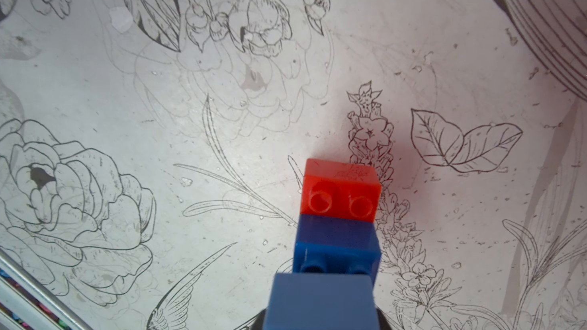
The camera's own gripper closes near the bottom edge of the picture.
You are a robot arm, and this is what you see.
Q: I want to touch the long blue brick at (337,247). How should I move, in my own frame?
A: 6 millimeters to the right, then 22 millimeters up, then 13 millimeters forward
Q: How close are the fingertips to the red brick at (341,190), distance-wise?
A: 47 millimeters
Q: How far from the tips of my gripper is the short blue brick at (320,311)?
A: 24 millimeters
